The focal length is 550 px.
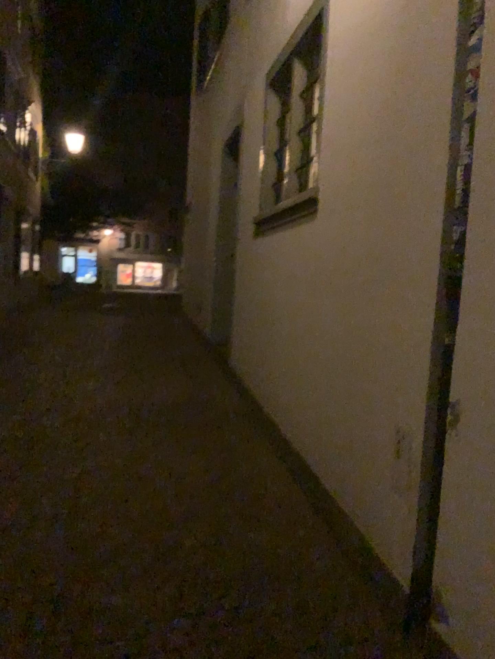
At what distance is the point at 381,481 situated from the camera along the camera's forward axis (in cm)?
240

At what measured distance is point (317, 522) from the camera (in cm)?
314

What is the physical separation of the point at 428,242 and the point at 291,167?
236 centimetres

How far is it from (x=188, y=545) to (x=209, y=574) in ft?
0.89

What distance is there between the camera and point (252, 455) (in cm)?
412

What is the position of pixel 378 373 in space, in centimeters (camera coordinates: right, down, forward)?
(59, 23, 248)

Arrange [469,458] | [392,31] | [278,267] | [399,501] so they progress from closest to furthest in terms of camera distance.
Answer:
1. [469,458]
2. [399,501]
3. [392,31]
4. [278,267]

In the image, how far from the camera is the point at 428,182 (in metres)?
2.14

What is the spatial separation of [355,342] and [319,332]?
0.51m

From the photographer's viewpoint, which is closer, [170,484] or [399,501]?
[399,501]

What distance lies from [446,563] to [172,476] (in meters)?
2.17

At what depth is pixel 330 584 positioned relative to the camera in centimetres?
258

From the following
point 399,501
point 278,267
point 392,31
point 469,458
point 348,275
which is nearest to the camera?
point 469,458

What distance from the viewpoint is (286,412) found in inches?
154

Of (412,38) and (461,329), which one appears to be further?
(412,38)

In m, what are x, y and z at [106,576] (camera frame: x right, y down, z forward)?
(-0.66, 1.19, 2.58)

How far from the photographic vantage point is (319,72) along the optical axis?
3.46 m

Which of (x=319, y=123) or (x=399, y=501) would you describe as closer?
(x=399, y=501)

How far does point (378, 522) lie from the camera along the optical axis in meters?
2.40

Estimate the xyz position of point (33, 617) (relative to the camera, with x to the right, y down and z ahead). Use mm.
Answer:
(-883, 1227, 2295)

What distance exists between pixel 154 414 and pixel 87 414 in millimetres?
585

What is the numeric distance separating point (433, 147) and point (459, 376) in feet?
2.90

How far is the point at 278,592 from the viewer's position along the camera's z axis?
2.51 metres
